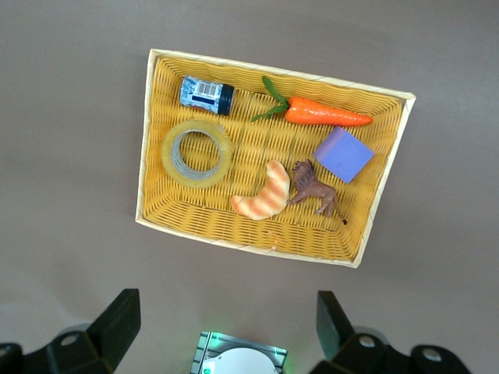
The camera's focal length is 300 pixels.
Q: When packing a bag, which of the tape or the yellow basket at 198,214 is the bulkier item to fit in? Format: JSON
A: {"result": "the yellow basket"}
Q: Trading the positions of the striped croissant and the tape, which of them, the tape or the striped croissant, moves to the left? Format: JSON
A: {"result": "the striped croissant"}
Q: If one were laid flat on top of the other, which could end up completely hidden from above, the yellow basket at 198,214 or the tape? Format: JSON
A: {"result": "the tape"}
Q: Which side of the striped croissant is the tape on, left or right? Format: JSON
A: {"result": "left"}
